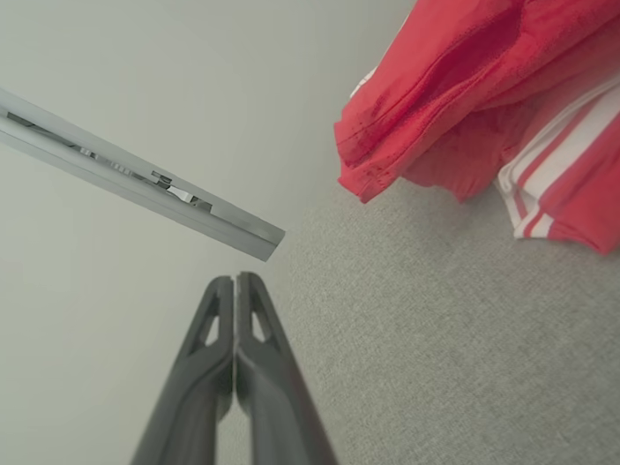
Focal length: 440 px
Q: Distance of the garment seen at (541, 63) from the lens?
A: 17.5cm
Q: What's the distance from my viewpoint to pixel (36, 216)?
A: 67.5cm
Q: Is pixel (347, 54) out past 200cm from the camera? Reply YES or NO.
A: NO
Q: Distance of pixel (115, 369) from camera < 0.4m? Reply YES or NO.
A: NO
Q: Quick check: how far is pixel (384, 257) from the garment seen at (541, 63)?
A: 13.9cm
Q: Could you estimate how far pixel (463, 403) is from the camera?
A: 19.0cm
